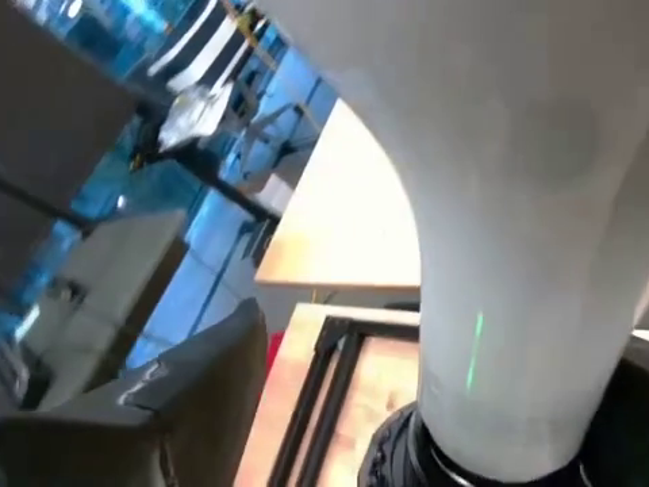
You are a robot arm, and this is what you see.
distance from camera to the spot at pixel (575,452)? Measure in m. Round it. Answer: 0.08 metres
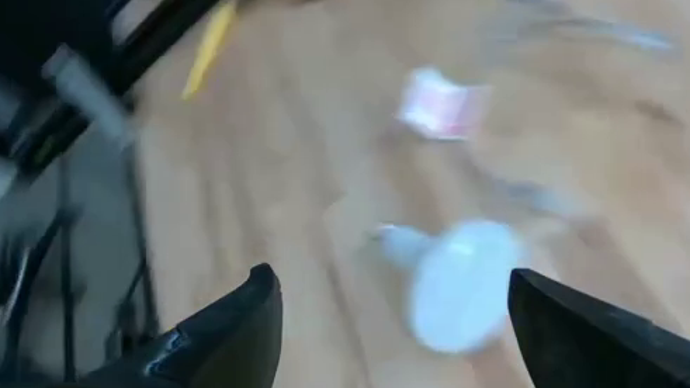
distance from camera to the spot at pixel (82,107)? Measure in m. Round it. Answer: 0.68 metres
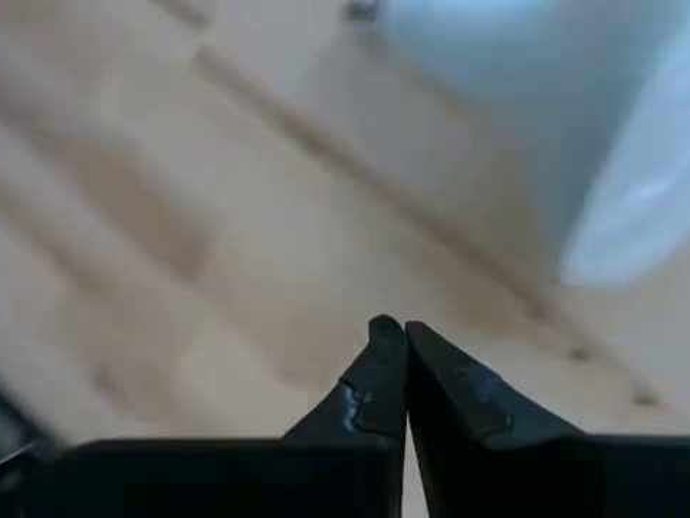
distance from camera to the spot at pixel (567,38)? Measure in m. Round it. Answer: 0.15 metres
